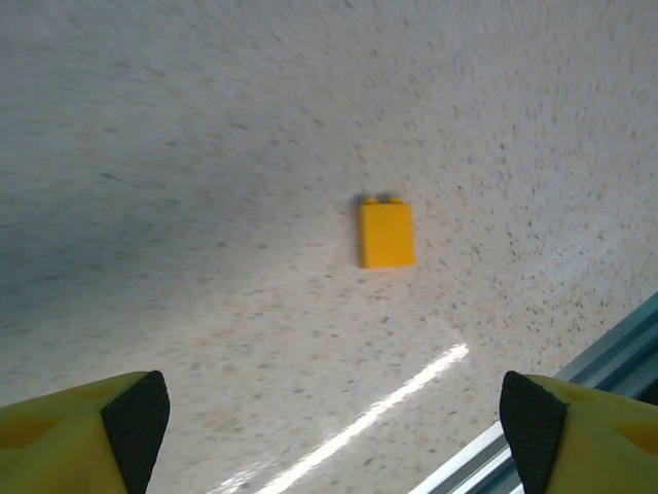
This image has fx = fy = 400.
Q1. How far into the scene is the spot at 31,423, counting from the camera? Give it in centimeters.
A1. 6.9cm

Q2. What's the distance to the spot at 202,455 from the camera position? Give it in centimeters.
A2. 22.2cm

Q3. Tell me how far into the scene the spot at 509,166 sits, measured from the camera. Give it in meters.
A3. 0.281m

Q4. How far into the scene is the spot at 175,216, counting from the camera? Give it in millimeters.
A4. 232mm

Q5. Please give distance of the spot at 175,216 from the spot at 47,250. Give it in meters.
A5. 0.069m

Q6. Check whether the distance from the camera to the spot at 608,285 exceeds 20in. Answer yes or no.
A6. no

